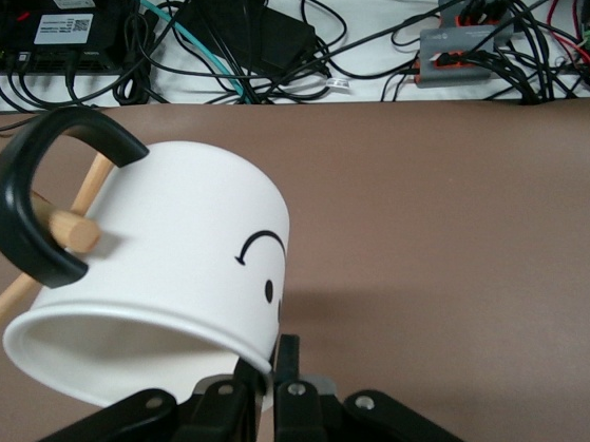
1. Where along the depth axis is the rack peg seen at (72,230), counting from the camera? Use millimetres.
The rack peg seen at (72,230) sits about 126 mm away.
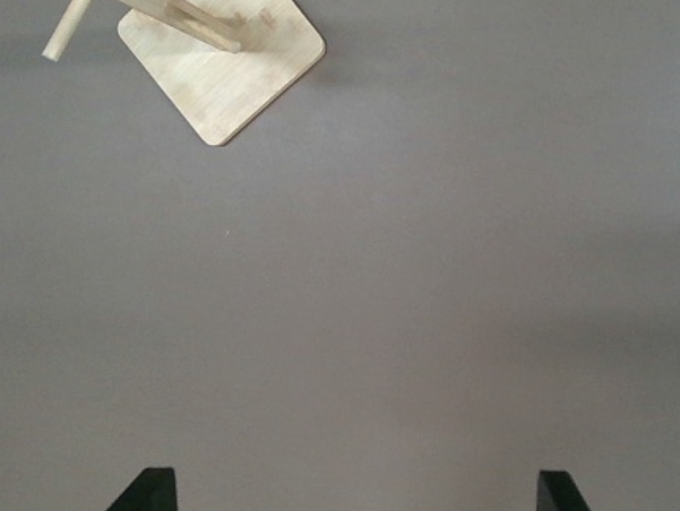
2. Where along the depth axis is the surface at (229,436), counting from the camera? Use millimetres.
The surface at (229,436) sits about 705 mm away.
